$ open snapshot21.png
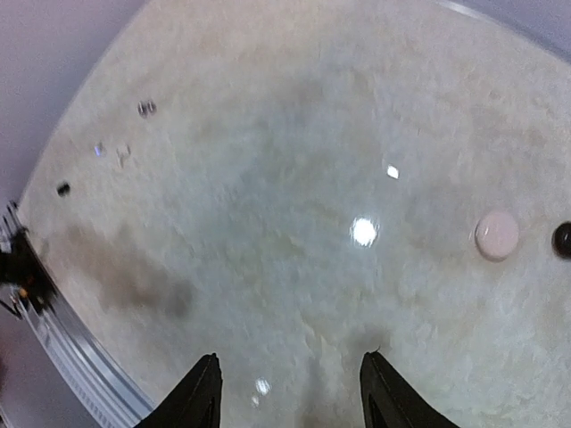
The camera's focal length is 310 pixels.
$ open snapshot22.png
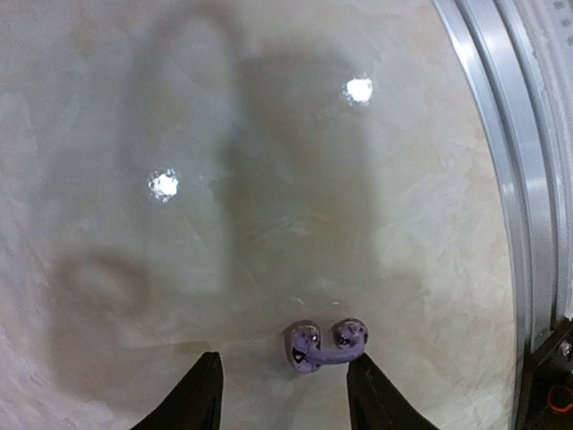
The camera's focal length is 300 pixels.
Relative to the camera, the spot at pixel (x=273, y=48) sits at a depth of 0.08 metres.
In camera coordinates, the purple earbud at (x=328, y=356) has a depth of 0.10 metres.
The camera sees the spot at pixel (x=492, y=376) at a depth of 0.14 metres.
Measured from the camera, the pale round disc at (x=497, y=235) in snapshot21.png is 0.26 metres away.
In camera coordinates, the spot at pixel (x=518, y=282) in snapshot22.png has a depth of 0.12 metres.
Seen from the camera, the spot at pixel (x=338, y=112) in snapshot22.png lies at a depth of 0.09 metres.
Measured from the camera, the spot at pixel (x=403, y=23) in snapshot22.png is 0.09 metres away.
